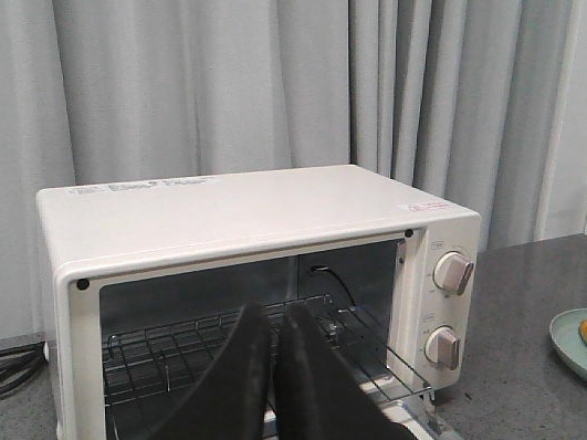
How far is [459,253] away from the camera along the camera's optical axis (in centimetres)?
49.4

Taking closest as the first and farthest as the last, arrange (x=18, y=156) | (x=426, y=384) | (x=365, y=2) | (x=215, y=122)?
(x=426, y=384) → (x=18, y=156) → (x=215, y=122) → (x=365, y=2)

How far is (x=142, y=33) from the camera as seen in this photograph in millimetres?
599

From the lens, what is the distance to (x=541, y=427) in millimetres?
544

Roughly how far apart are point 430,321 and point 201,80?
39.4 cm

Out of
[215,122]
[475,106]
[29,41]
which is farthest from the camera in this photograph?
[475,106]

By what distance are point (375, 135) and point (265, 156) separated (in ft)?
0.636

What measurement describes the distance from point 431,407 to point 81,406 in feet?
0.973

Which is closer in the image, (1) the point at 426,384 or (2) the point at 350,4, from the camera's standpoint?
(1) the point at 426,384

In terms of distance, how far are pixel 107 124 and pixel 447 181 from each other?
56.8 cm

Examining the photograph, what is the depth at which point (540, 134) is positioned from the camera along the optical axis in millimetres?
965

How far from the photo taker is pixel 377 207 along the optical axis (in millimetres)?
495

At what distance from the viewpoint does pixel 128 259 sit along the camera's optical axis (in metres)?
0.357

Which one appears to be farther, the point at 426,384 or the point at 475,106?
the point at 475,106

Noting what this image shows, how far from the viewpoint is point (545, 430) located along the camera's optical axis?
1.770 feet

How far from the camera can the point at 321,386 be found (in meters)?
0.082

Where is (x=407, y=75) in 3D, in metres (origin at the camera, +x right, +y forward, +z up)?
(0.171, 0.815, 0.217)

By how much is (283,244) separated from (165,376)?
0.195 metres

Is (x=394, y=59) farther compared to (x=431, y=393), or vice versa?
(x=394, y=59)

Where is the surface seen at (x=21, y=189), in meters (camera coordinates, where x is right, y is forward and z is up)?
(-0.302, 0.600, 0.034)

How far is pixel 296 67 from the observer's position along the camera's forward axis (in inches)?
28.77

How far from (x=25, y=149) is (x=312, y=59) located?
0.380m

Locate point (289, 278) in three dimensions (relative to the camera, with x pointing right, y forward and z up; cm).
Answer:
(-0.5, 59.4, -6.3)
